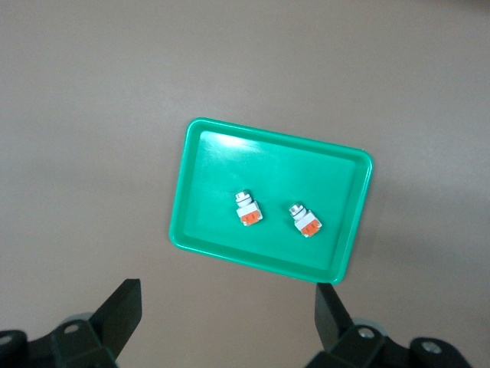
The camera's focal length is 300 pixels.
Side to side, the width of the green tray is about 0.338 m.
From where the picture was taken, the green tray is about 0.553 m away.
